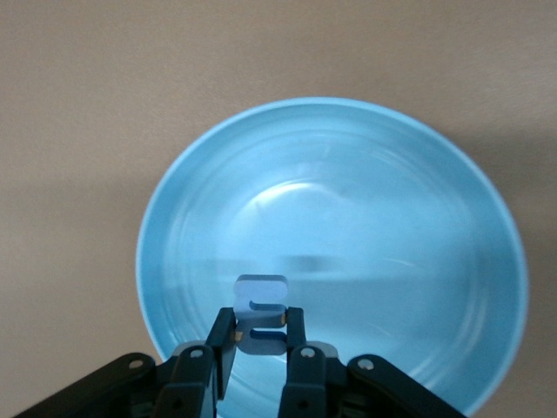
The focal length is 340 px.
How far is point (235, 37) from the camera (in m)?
0.181
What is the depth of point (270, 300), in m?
0.148
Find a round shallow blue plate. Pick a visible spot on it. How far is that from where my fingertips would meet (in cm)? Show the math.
Where the fingertips would meet: at (260, 340), depth ≈ 16.4 cm
Round shallow blue plate: at (339, 196), depth ≈ 18.2 cm
Forward = object depth − fingertip depth = 18.2 − 16.4 = 1.8 cm
Right of the fingertips ≈ 4.2 cm
Down from the fingertips ≈ -7.1 cm
Distance = √(forward² + right² + down²) = √(1.8² + 4.2² + (-7.1)²) = 8.4 cm
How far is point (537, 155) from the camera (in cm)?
16.5
